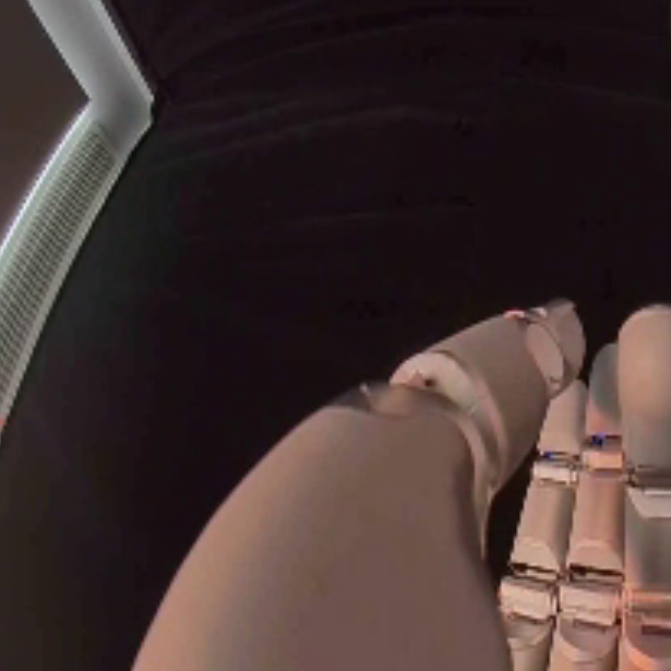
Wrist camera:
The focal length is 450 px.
1. Along the viewing direction, how far away is point column 456, row 283? In metres, please.
0.74 metres
2. is point column 381, row 171 more distant from the lens than point column 256, row 31
Yes or no?
no
3. Checking: how far is point column 80, row 283 from my camera right now? In metres, please.
1.40 metres
4. From point column 198, row 103, how far is point column 106, row 201? In metres, please.
0.42 metres
5. From the camera's point of view, is point column 106, row 201 or point column 270, row 328 farther away?
point column 106, row 201
6. distance from camera to point column 198, row 103? In metres, please.
1.52 metres
7. How far do you reckon point column 256, row 31 is from point column 80, row 283? In metres, please.
0.84 metres
